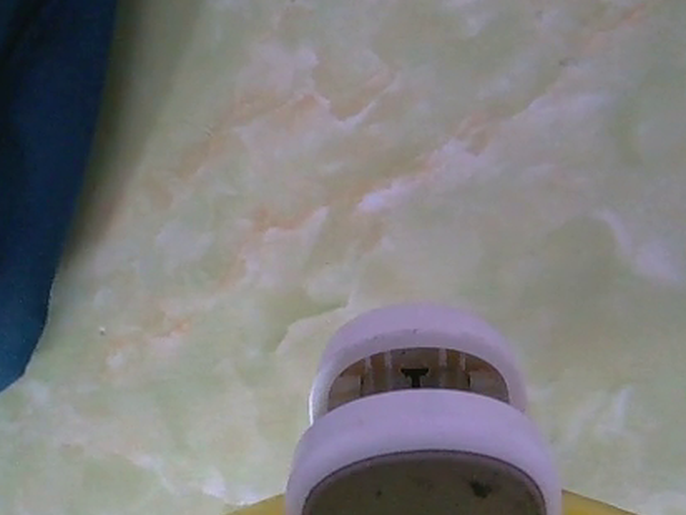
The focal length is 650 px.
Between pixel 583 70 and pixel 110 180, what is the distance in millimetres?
146

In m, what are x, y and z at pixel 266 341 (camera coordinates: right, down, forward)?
(-0.022, 0.025, 0.195)

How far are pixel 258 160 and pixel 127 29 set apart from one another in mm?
62

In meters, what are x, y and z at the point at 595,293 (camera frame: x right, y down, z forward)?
(0.067, 0.009, 0.164)

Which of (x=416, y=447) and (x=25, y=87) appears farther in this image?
(x=25, y=87)

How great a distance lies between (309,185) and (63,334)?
0.097 m

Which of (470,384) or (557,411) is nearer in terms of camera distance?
(470,384)

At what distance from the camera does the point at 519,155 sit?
0.171 meters

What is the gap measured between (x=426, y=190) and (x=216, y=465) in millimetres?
105

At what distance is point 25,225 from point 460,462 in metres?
0.159

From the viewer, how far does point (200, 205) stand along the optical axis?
0.661 ft

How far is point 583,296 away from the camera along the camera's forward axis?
0.165 metres

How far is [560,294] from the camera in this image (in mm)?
167

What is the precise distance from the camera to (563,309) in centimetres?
16.7

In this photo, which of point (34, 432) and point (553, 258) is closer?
point (553, 258)

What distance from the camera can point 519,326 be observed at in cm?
17.1

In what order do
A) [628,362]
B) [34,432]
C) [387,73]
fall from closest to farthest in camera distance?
1. [628,362]
2. [387,73]
3. [34,432]

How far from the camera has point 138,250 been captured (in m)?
0.209

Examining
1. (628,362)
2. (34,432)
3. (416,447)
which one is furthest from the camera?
(34,432)

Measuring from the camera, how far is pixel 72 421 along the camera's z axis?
21.7 centimetres

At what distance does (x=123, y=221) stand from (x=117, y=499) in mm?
88

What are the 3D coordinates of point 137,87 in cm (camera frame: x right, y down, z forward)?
(-6.3, -5.3, 20.9)

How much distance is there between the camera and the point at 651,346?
160 millimetres
